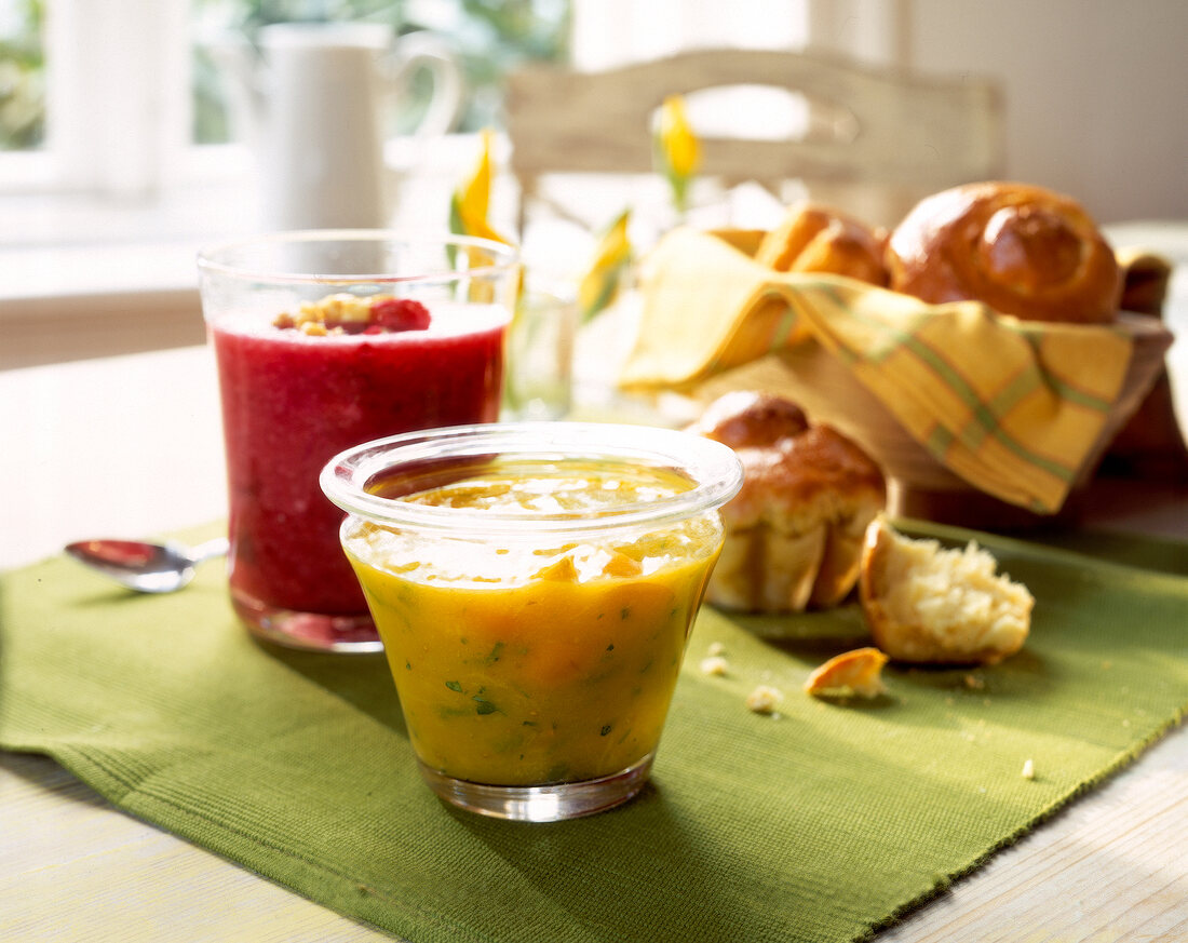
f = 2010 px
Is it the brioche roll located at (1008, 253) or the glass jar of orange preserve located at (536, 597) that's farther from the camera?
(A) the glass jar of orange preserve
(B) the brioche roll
B
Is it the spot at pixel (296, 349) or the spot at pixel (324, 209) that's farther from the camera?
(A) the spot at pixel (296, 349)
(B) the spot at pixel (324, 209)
B
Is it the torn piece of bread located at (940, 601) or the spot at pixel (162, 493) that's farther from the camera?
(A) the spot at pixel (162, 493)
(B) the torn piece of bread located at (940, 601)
A
